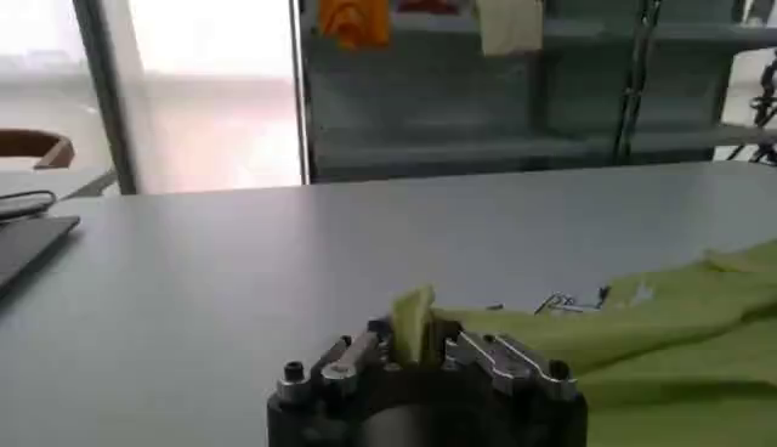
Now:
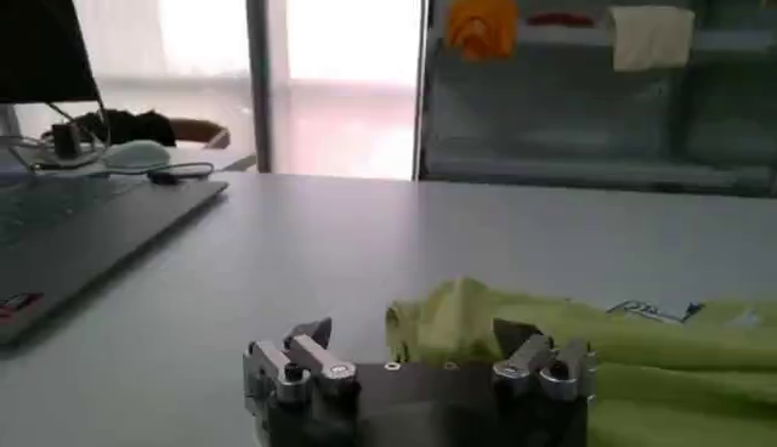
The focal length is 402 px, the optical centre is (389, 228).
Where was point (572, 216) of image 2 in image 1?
[472, 206]
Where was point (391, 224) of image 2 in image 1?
[292, 241]
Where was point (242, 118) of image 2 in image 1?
[87, 120]
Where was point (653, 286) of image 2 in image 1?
[561, 271]
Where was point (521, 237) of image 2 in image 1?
[431, 237]
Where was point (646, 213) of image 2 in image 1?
[534, 193]
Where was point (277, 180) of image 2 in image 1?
[145, 202]
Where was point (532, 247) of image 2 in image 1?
[444, 247]
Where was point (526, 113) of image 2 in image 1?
[406, 100]
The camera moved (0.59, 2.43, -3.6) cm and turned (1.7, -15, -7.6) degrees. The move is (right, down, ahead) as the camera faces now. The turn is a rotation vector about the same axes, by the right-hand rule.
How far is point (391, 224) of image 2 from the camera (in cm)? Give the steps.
Match in image 1: (292, 241)
Lens distortion: small
With the camera's turn undone = (292, 241) rotated by (-1.7, 15, 7.6) degrees = (397, 247)
Parallax in y = 247 - 224 = 23 px
Pixels from centre = 247 - 228 = 19 px
Depth = (focal length · move down - pixels from centre · move ahead) / parallax = (402 · 2.43 - 19 · (-3.6)) / 23 = (976.86 - (-68.4)) / 23 = 1045.26 / 23 = 45.4 cm
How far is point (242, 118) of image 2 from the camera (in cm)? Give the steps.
Match in image 1: (87, 120)
Lens distortion: small
With the camera's turn undone = (87, 120) rotated by (-1.7, 15, 7.6) degrees = (242, 119)
Parallax in y = 119 - 118 = 1 px, too small to triangulate
Estimated depth ≈ 177.9 cm
